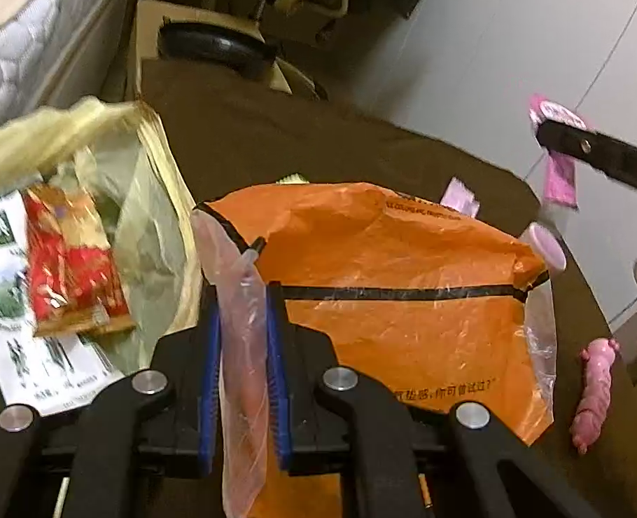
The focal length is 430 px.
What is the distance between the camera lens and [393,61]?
1.412 metres

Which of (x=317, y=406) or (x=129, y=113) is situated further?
(x=129, y=113)

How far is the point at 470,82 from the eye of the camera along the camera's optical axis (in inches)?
41.36

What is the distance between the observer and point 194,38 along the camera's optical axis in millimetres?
779

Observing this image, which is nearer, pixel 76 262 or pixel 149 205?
pixel 76 262

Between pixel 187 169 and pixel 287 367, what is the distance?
22.1cm

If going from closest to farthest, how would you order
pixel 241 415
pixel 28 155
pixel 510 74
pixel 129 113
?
pixel 241 415
pixel 28 155
pixel 129 113
pixel 510 74

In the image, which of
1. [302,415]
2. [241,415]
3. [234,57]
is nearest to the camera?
[302,415]

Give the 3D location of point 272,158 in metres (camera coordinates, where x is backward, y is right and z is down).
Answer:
(-0.326, -0.035, -0.078)

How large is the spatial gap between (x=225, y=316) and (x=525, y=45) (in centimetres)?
105.3

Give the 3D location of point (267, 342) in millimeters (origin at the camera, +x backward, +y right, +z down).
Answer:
(-105, -12, 21)

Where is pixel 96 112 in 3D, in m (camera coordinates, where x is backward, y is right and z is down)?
(-0.239, -0.142, -0.093)

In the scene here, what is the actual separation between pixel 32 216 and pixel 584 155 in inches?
11.90

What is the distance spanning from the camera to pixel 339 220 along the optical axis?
13.7cm

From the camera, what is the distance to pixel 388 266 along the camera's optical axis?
14.5 centimetres

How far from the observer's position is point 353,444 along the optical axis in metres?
0.068

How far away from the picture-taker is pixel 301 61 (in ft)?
5.313

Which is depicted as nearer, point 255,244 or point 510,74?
point 255,244

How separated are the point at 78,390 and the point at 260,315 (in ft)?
0.452

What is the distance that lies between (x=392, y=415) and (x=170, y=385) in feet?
0.135

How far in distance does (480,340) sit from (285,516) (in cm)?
8.9

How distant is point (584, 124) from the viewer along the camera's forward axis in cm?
23.6

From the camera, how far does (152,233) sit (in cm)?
23.5
